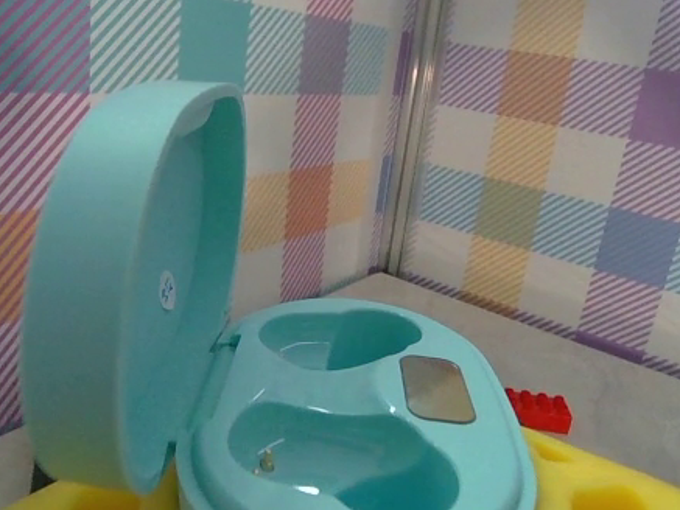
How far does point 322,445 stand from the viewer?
0.071 meters

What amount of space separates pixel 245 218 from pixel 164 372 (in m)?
0.603

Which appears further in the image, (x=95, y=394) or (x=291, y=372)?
(x=291, y=372)

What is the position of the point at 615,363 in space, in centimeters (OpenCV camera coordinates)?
(32.7, 12.8, 72.0)

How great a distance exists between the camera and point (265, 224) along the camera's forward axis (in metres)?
0.708

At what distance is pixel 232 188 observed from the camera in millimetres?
94

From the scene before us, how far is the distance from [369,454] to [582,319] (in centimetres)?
83.3

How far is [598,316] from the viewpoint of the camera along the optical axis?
820mm

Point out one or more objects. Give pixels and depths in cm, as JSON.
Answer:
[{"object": "open case", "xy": [360, 482], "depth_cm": 6.8}]

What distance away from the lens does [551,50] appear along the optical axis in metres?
0.783

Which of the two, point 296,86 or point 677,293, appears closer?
point 296,86

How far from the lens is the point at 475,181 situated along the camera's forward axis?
881 mm

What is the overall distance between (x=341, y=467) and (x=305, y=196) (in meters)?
0.697

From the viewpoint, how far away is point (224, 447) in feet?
0.213

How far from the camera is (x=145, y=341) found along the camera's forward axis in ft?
0.243

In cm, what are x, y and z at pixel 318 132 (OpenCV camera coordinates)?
(-2.6, -14.9, 74.4)

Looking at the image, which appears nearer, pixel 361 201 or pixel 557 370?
pixel 557 370

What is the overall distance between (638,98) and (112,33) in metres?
0.607
